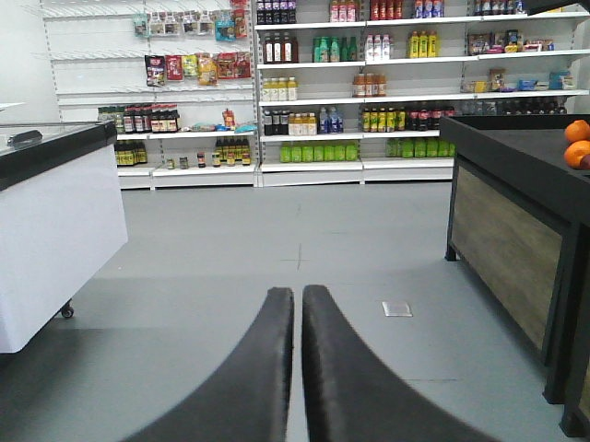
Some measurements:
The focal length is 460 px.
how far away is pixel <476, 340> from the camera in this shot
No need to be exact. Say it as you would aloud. One hundred seventy-five centimetres
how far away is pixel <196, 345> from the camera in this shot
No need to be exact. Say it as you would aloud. One hundred seventy-eight centimetres
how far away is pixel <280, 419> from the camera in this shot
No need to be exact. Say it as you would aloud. Six centimetres
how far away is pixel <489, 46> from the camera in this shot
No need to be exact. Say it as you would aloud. Three hundred eighty-five centimetres
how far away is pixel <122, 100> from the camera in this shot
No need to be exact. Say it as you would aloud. Four hundred twenty centimetres
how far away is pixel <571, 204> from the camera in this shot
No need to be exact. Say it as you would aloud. One hundred sixteen centimetres
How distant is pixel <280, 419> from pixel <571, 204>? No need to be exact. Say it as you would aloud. One hundred thirty centimetres
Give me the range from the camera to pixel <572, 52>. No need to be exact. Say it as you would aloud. Three hundred sixty-five centimetres
